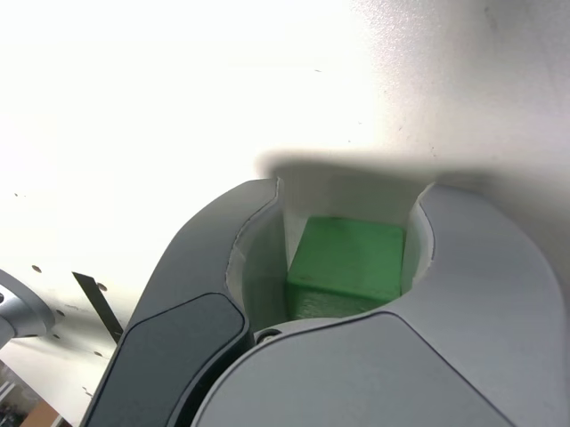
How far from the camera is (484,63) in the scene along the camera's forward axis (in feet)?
0.327

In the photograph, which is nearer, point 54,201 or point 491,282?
point 491,282

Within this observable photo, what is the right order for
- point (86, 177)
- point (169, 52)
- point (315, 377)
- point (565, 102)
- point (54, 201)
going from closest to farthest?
point (315, 377) → point (565, 102) → point (169, 52) → point (86, 177) → point (54, 201)

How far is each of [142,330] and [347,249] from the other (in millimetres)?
80

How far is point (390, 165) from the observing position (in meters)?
0.128

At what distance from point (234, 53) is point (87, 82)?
7.2 centimetres

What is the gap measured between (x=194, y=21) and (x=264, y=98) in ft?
0.112

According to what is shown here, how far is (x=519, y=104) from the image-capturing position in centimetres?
10.3

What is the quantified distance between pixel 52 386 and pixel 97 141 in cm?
53.9

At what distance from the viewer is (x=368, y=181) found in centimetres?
13.6

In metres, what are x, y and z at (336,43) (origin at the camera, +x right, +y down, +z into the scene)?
(0.017, -0.054, 0.108)

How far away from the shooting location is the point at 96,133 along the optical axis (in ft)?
0.539

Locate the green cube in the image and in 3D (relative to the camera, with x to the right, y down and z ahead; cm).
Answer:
(347, 259), at (2.4, 1.6, 12.6)

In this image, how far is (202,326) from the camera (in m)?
0.069

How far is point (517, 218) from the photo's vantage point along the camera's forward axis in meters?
0.126

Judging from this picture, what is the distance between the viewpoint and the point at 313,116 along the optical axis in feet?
0.412

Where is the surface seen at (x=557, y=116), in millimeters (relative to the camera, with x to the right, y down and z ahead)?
(82, -29, 102)

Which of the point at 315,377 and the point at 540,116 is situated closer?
the point at 315,377
